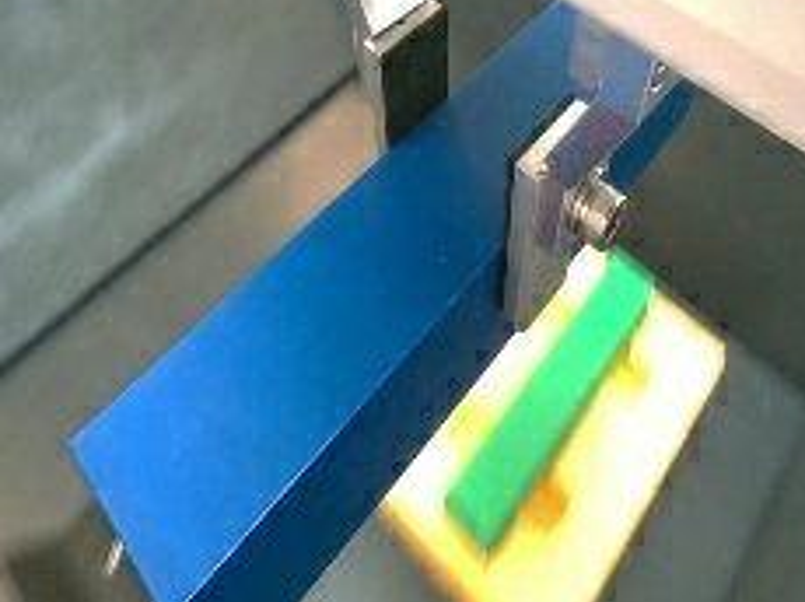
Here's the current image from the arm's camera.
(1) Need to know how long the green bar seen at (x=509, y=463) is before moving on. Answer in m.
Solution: About 0.204 metres.
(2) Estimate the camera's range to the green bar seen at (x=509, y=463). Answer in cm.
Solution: About 34.9 centimetres.
